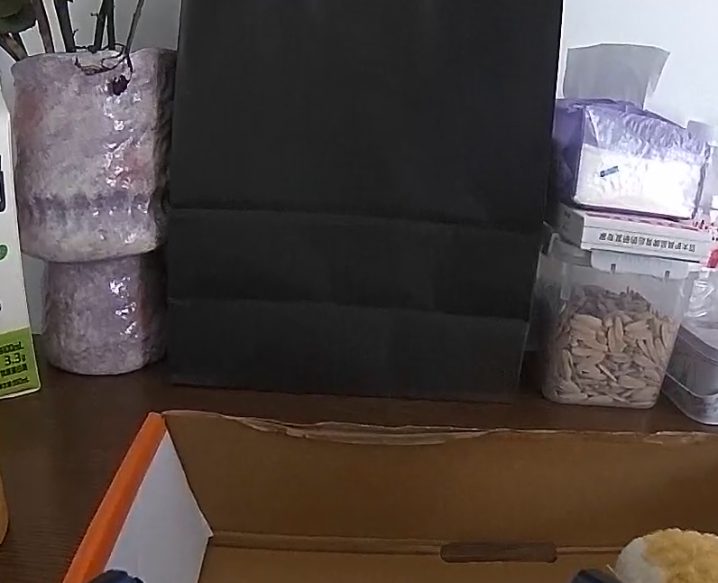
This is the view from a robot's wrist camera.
Q1. Compute the depth of the cardboard box seen at (178,528) in camera coordinates. Tell me briefly. Don't guess: give missing if it isn't shown.
A1. 25.9 cm, roughly.

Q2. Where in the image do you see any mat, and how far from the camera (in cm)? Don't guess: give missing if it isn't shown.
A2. missing

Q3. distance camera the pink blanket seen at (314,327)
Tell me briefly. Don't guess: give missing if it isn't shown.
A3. missing

